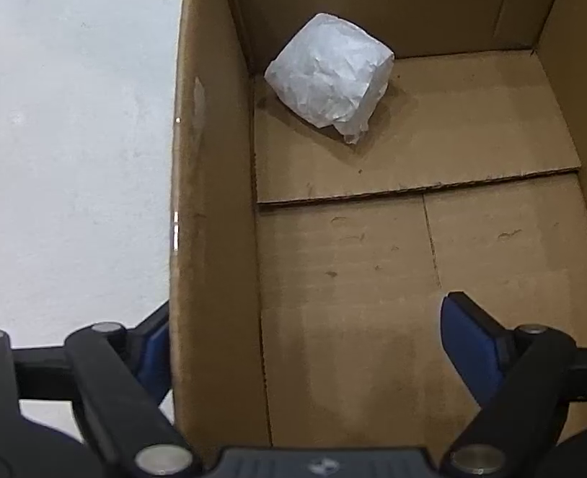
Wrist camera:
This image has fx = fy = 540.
Query: Judging by depth only, is the spot at column 213, row 403 nearer to the viewer than the spot at column 464, row 257? Yes or no?
Result: yes
Query: Tell me the distance from the viewpoint to the spot at column 122, row 205. I need it in cm. Reply in plain English.
Result: 24.3 centimetres.
Query: distance from camera to the spot at column 249, row 398, in cm? Reply in plain English.
Result: I'd say 16.8 centimetres.
Query: I need to know: is the spot at column 156, row 29 nearer the camera than the spot at column 440, row 261 is? Yes or no?
Result: no
Query: From where this photo was taken, how far away is the spot at column 174, row 10, in cm? Reply in plain English.
Result: 28.1 centimetres or so.
Query: Distance, the spot at column 174, row 10 to the spot at column 213, row 403, in cm? Reply in plain English.
Result: Approximately 23.3 centimetres.
Query: Judging from the image, how far is the spot at column 440, row 261 from the spot at column 249, row 398, in cm? Reply in plain English.
Result: approx 9.4 centimetres
